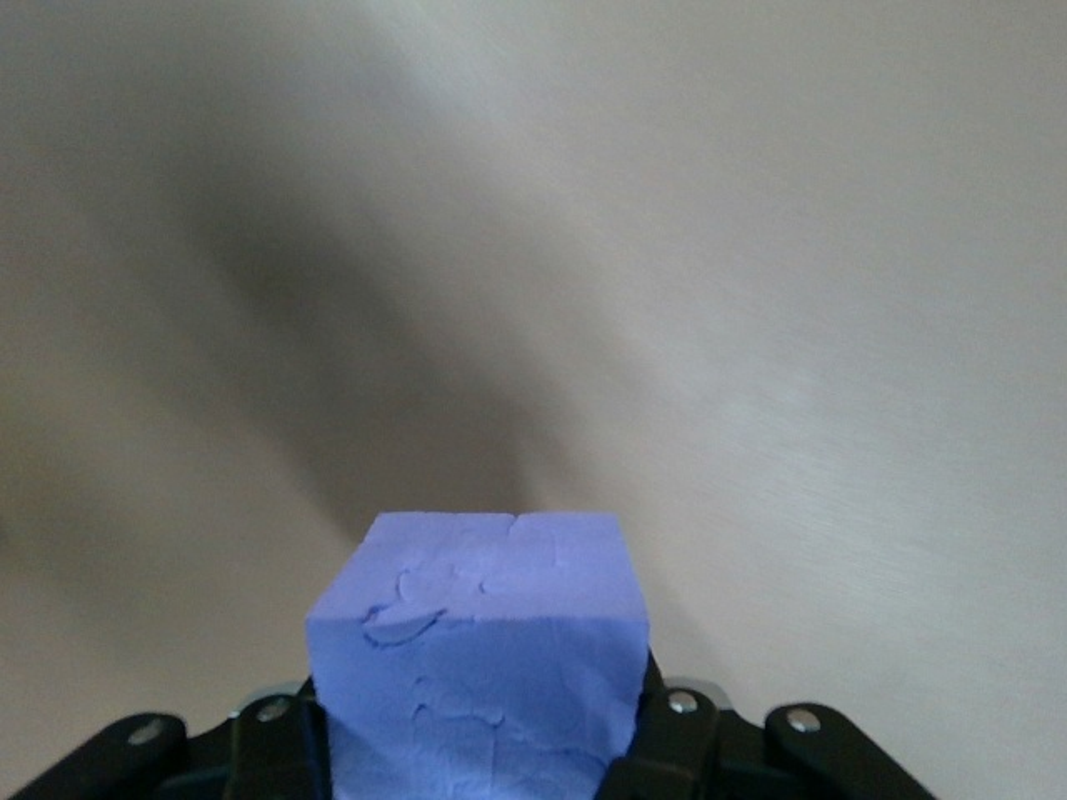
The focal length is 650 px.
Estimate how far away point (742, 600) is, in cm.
23.5
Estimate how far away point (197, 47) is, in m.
0.233
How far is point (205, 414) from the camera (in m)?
0.247
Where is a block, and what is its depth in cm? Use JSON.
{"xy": [479, 640], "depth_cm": 11.1}
